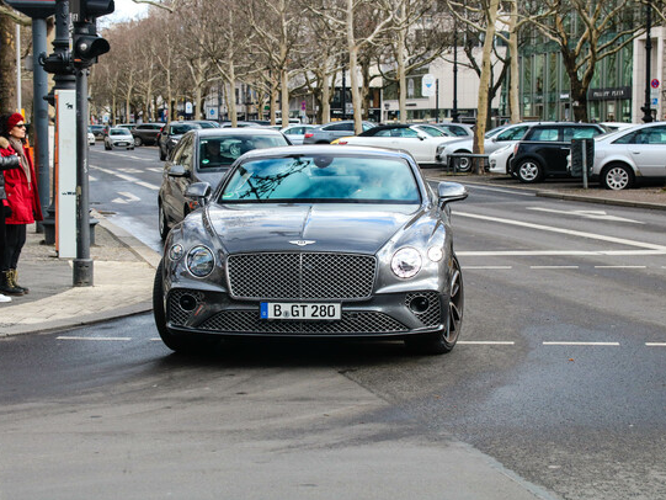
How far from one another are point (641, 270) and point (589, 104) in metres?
68.3

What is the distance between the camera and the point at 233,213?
8409 millimetres

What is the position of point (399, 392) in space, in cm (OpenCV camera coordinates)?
(39, 83, 696)

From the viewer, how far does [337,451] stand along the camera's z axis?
5585mm

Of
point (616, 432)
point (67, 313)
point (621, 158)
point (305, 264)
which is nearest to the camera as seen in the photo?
point (616, 432)

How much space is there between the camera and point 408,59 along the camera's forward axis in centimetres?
7530

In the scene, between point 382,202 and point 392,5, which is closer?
point 382,202

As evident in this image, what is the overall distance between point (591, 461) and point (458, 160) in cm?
3198

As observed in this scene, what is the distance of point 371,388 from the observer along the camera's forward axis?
7066 millimetres

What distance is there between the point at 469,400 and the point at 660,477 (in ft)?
5.50

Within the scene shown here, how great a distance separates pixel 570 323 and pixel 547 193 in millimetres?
17996

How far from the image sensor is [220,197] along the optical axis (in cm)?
903

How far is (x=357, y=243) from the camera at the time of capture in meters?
7.63

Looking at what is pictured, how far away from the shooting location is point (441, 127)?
1692 inches

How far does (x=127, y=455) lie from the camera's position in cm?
553

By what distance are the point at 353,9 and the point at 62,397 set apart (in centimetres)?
4877

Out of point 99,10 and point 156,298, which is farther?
point 99,10

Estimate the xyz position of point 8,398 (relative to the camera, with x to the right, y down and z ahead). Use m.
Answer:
(-1.87, 0.86, 6.89)

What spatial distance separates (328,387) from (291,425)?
998 millimetres

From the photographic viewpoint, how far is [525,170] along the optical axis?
104ft

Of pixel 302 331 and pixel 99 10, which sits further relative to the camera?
pixel 99 10

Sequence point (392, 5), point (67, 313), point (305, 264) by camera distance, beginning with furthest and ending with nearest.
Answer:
point (392, 5) → point (67, 313) → point (305, 264)

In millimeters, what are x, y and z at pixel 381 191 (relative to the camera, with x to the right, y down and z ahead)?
(358, -437, 8938)
